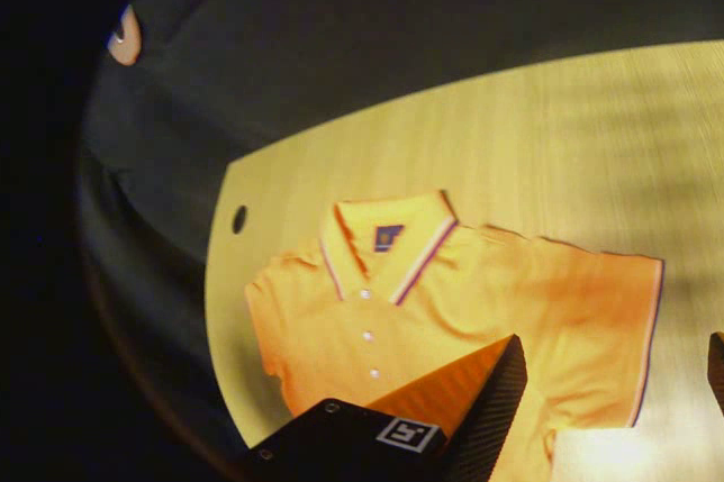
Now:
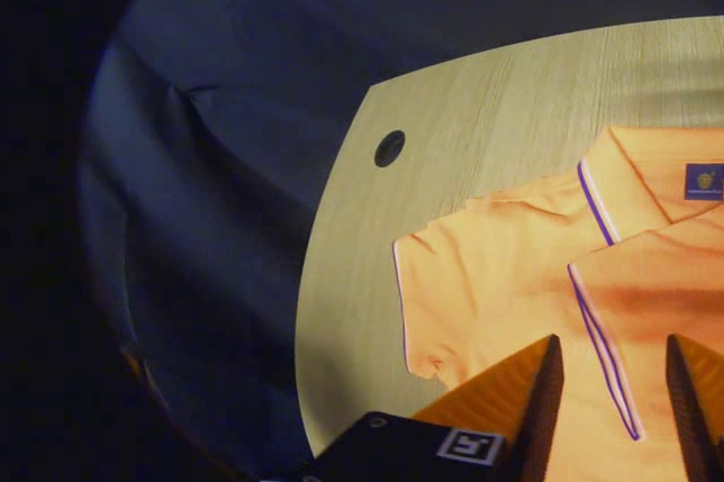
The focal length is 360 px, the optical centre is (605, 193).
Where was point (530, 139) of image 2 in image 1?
[304, 211]
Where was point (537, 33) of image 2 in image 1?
[318, 119]
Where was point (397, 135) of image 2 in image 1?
[243, 208]
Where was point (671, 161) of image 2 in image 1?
[368, 225]
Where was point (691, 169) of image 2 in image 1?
[378, 230]
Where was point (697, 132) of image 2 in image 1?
[384, 199]
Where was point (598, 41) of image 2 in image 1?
[352, 122]
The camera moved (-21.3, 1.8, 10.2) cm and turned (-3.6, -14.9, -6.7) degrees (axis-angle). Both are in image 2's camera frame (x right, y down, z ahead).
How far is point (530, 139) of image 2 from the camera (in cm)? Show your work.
Same point in image 1: (304, 211)
Lens distortion: too large to triangulate
Estimated depth ≈ 32.6 cm
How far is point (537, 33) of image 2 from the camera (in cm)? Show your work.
Same point in image 1: (318, 119)
Lens distortion: too large to triangulate
Estimated depth ≈ 38.2 cm
